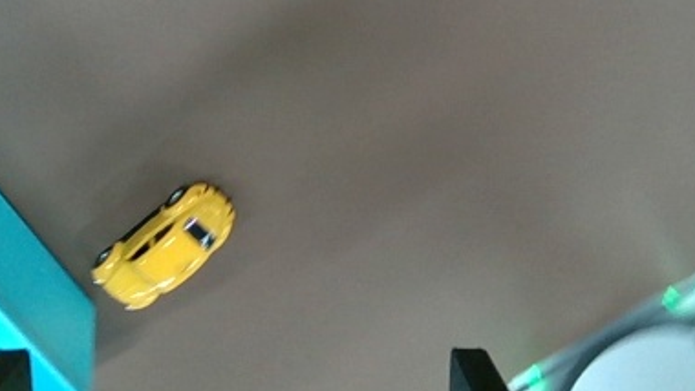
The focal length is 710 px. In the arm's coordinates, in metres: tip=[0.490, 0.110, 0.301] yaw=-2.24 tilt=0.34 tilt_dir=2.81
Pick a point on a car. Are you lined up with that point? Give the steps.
Car: at (167, 243)
Spot straight below the gripper: (213, 1)
Error right in the picture ≈ -0.040 m
Error up in the picture ≈ -0.154 m
Picture right, in the arm's axes = (cos(yaw), sin(yaw)) = (cos(-2.24), sin(-2.24)) = (-0.620, -0.784)
Picture up, in the arm's axes = (-sin(yaw), cos(yaw)) = (0.784, -0.620)
Move = error right * picture right + error up * picture up = -0.040 * (-0.620, -0.784) + (-0.154) * (0.784, -0.620) = (-0.096, 0.127) m
Target = tip + move = (0.490, 0.110) + (-0.096, 0.127) = (0.394, 0.237) m
Distance to move = sqrt((-0.096)^2 + 0.127^2) = 0.159 m
Lined up (within 0.02 m)? 0.159 >= 0.02, so no
